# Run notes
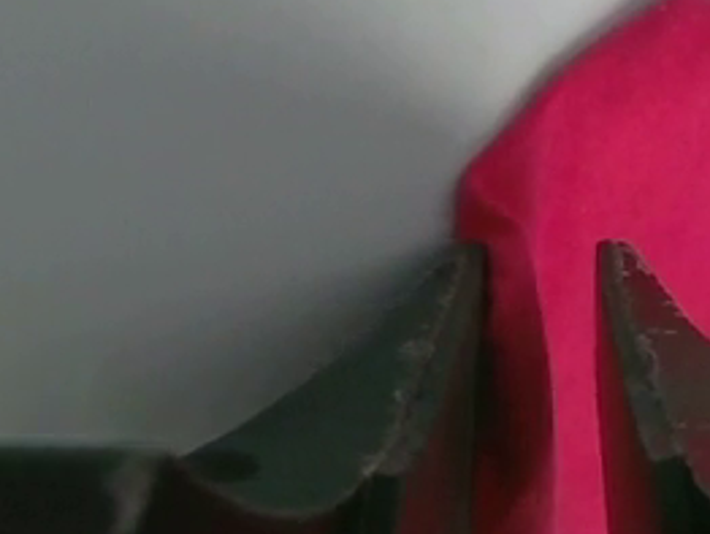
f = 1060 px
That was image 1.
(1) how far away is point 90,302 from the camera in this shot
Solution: Depth: 116 mm.
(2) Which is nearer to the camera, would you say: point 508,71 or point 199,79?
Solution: Pretty sure it's point 199,79.
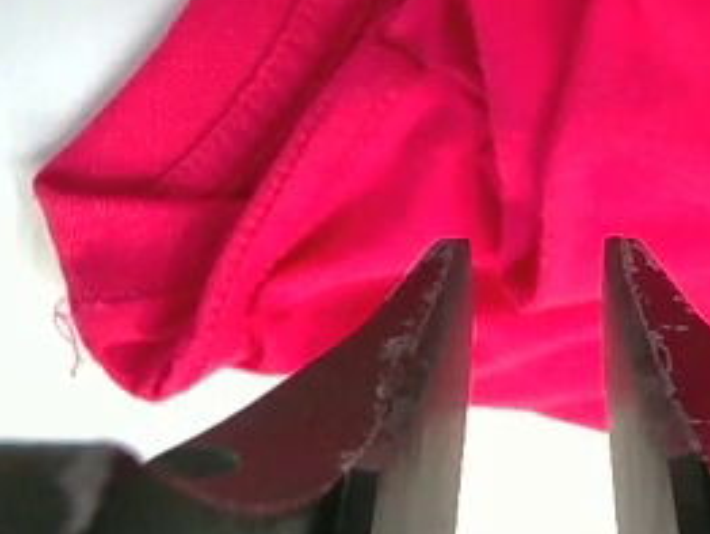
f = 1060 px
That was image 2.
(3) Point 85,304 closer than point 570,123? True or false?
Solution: False.
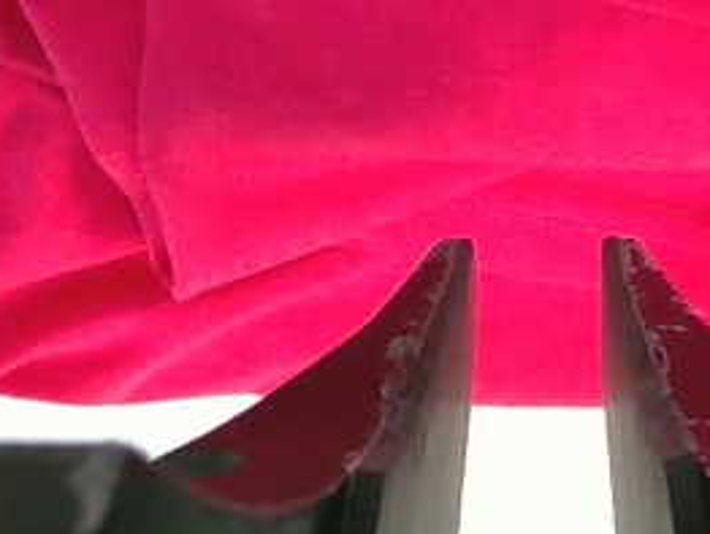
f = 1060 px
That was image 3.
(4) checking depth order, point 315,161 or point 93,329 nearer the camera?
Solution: Pretty sure it's point 315,161.
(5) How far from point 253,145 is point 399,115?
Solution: Around 23 mm.
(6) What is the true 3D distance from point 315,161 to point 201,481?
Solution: approx 105 mm
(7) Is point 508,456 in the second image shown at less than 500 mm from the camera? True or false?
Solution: True.
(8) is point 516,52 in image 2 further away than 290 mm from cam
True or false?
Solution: False.
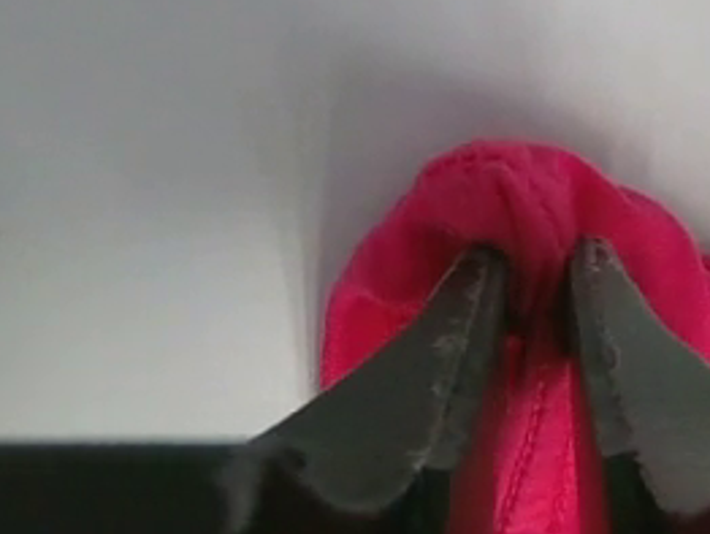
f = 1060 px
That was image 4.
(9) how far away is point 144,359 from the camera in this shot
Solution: It's about 170 mm away.
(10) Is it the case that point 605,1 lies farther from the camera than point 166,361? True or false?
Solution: False.
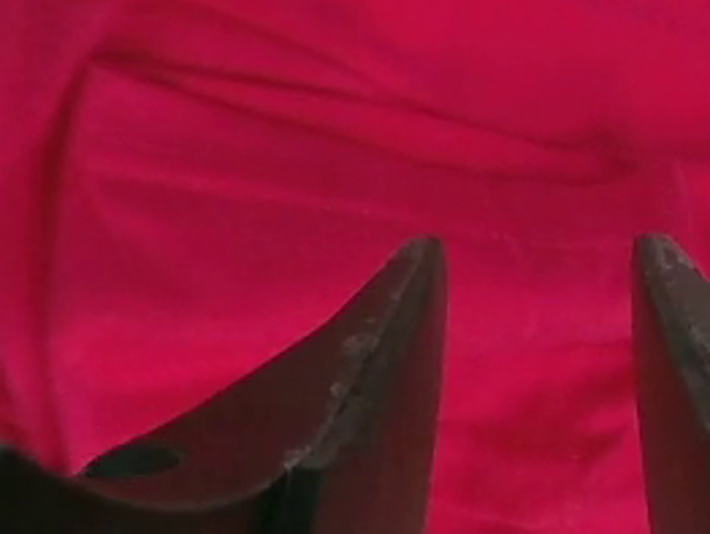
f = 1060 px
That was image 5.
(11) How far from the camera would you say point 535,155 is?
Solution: 264 mm or so.
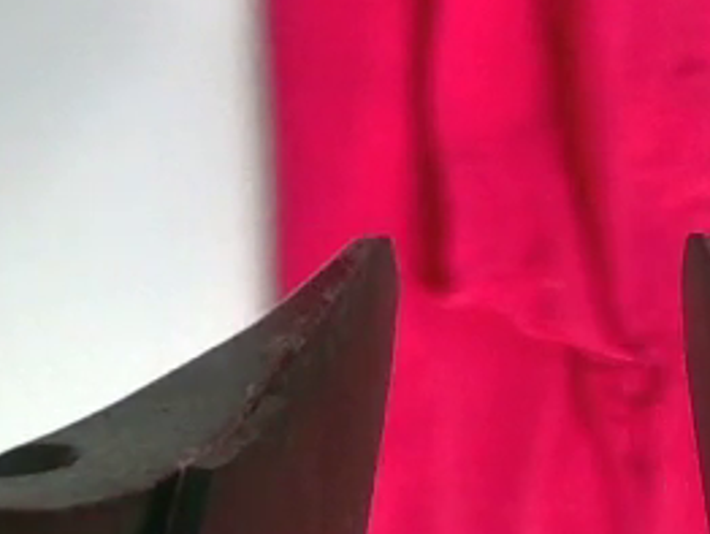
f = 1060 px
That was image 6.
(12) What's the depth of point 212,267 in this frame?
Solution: I'd say 230 mm.
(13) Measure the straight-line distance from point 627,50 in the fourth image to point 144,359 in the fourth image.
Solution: About 86 mm apart.
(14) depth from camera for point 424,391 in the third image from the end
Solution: Around 95 mm.
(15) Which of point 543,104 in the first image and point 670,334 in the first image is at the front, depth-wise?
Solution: Point 670,334 in the first image is in front.
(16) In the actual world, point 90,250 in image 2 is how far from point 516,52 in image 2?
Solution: It's about 85 mm.
